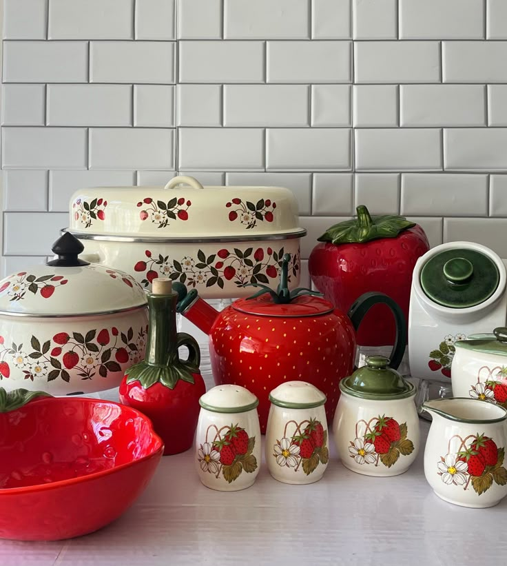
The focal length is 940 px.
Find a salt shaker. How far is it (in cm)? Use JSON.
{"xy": [227, 438], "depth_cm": 101.0}
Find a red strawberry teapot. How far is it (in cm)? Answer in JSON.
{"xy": [285, 338], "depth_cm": 111.2}
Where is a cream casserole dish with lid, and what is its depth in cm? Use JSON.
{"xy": [190, 232], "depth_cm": 130.2}
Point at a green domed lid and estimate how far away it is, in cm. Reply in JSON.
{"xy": [459, 278], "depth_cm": 116.1}
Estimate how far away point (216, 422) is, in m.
1.01
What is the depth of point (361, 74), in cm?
158.7
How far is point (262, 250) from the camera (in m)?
1.32
